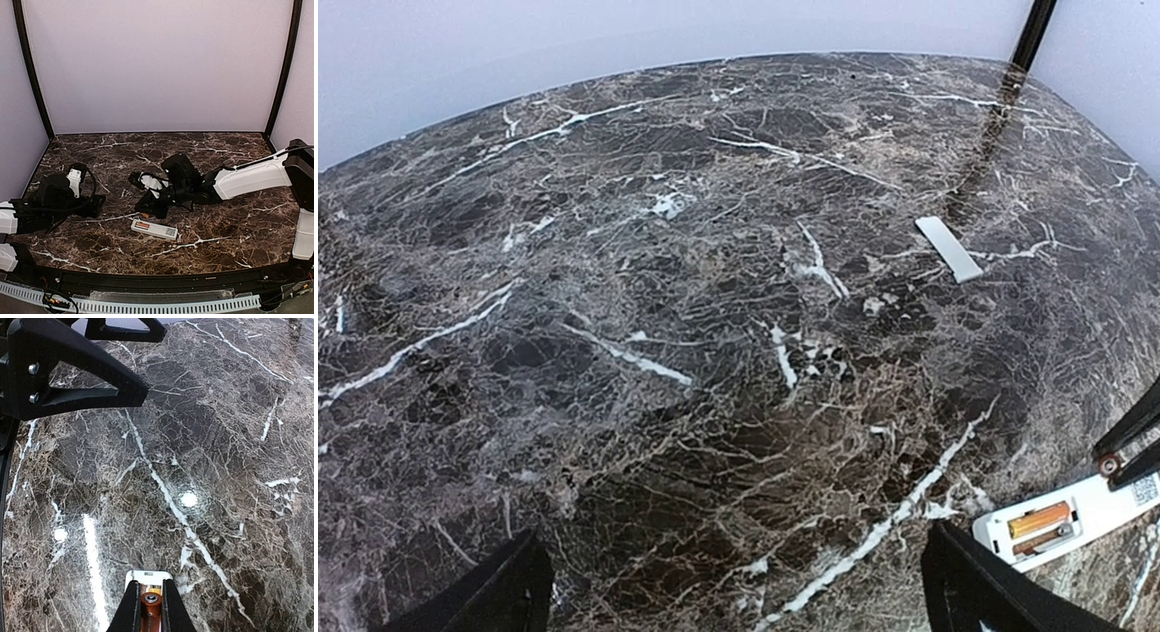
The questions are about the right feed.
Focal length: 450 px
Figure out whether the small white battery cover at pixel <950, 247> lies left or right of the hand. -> right
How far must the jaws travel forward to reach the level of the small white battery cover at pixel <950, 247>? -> approximately 23.8 cm
